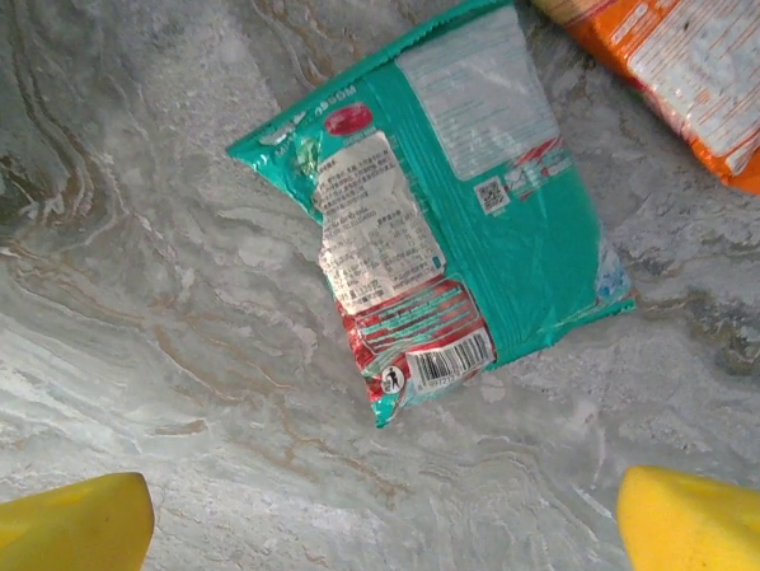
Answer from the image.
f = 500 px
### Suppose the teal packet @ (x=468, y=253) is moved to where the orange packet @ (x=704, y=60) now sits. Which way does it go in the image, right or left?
right

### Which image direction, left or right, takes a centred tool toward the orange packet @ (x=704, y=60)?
right

